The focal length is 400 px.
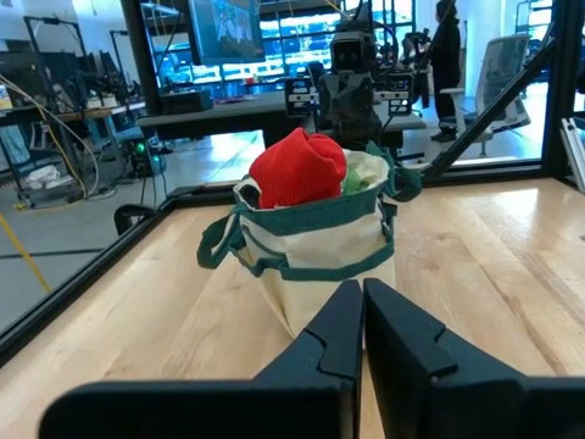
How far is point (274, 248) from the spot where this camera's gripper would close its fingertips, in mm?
194

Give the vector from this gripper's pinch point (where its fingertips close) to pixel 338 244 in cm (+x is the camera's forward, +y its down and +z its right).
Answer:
(17.5, -0.2, 1.5)

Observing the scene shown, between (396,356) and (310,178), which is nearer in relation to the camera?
(396,356)

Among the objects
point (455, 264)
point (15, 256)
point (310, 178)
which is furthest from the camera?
point (15, 256)

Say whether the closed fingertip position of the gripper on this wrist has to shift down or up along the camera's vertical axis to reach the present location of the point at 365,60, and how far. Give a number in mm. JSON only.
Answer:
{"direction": "up", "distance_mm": 246}

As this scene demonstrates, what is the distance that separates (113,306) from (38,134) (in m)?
5.091

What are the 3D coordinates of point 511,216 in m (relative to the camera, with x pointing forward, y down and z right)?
(0.560, -0.004, 0.323)

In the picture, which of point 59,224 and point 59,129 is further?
point 59,129

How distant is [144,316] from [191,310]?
5.3cm

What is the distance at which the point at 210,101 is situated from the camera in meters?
1.165

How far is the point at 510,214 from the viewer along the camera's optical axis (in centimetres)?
57.0

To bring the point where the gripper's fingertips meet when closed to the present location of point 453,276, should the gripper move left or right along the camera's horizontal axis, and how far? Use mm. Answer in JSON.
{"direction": "right", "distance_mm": 165}

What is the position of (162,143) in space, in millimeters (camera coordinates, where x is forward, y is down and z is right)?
(1174, -221, -374)

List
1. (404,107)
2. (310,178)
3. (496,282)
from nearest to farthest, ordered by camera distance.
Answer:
(310,178), (496,282), (404,107)

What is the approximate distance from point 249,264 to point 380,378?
24.9cm

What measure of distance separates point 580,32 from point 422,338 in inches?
30.04

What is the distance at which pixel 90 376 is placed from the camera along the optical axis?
0.363 meters

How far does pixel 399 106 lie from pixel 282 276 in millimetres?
366

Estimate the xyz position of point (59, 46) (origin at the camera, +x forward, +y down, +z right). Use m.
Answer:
(4.876, -2.050, -2.765)

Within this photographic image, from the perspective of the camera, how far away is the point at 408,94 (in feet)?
1.786

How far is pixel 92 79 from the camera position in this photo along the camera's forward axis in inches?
188.00

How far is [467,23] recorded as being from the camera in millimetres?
4069

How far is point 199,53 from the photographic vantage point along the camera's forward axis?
0.977 meters

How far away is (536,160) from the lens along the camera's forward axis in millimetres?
724

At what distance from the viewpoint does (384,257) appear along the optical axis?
297 mm

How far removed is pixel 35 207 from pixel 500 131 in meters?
4.637
